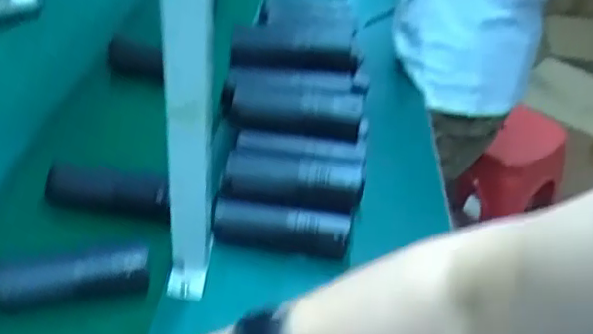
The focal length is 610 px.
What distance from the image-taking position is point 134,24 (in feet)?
3.383

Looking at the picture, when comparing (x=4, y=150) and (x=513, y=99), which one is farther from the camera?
(x=513, y=99)

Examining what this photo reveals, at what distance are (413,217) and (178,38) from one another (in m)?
0.734

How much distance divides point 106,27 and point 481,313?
0.925 m

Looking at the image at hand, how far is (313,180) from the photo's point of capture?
72.5 centimetres

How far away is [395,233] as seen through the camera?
1.162m

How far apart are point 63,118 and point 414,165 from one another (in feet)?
2.069

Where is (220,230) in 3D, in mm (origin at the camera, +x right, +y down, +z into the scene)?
(-94, 78, 752)

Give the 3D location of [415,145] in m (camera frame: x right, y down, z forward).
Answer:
(0.218, -0.040, 1.116)

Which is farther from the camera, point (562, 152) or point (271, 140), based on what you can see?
point (562, 152)

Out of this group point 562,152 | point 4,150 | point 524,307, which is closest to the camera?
point 524,307

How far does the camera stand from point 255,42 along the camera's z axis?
842 millimetres

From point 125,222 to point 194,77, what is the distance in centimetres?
28.3

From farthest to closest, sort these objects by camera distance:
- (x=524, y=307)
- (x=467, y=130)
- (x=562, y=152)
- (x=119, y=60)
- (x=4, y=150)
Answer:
1. (x=562, y=152)
2. (x=467, y=130)
3. (x=119, y=60)
4. (x=4, y=150)
5. (x=524, y=307)

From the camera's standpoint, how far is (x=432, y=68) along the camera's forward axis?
3.830ft

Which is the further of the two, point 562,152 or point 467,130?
point 562,152

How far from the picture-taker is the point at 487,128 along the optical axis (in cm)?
124.3

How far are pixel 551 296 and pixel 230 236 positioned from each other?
0.485 m

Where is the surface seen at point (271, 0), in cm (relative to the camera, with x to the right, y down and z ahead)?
(-5.0, -33.9, 124.5)

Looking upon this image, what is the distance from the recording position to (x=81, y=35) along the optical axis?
1117 mm

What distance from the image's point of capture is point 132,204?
78.0cm

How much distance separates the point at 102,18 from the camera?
1071 mm

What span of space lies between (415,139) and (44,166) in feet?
2.103
